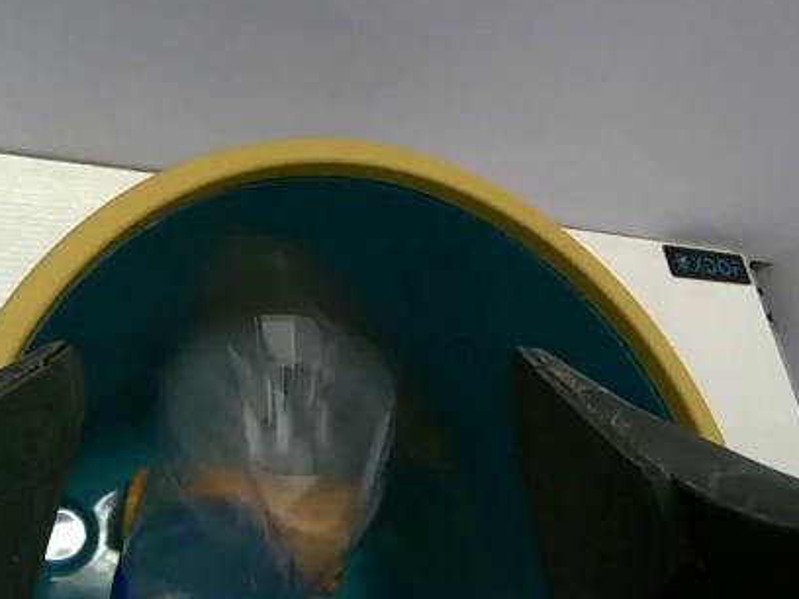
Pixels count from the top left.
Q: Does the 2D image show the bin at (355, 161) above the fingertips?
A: yes
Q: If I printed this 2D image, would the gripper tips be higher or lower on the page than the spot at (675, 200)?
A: lower
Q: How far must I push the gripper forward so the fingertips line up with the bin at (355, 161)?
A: ~104 millimetres
